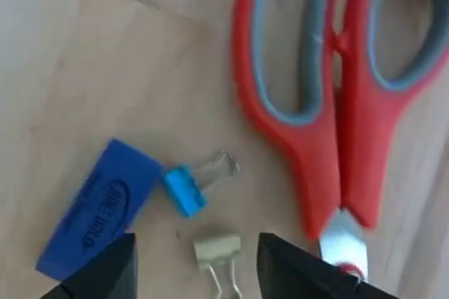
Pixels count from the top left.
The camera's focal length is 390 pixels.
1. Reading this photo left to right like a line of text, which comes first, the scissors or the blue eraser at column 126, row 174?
the blue eraser
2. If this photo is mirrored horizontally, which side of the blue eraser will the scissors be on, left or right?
left
